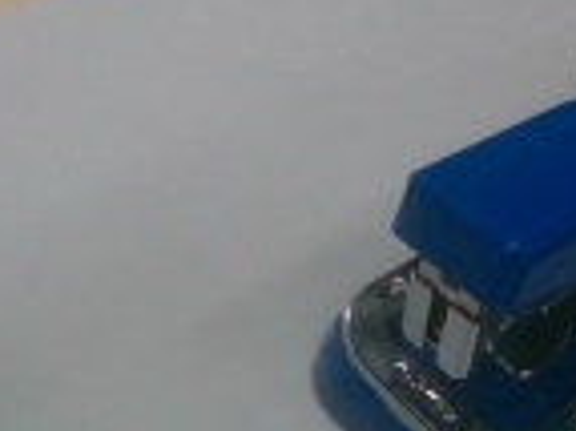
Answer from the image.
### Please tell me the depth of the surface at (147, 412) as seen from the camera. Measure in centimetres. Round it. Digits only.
18

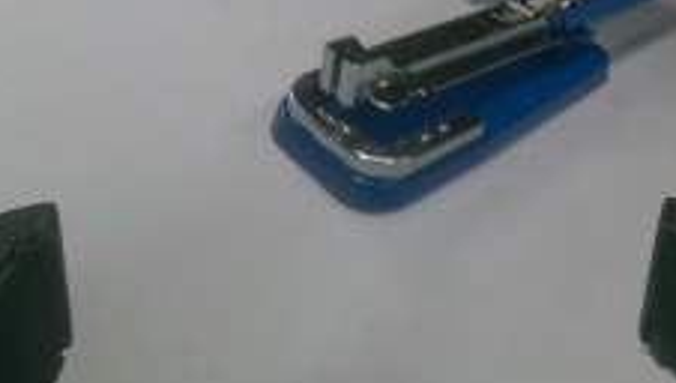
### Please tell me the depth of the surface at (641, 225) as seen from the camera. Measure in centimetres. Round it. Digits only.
21

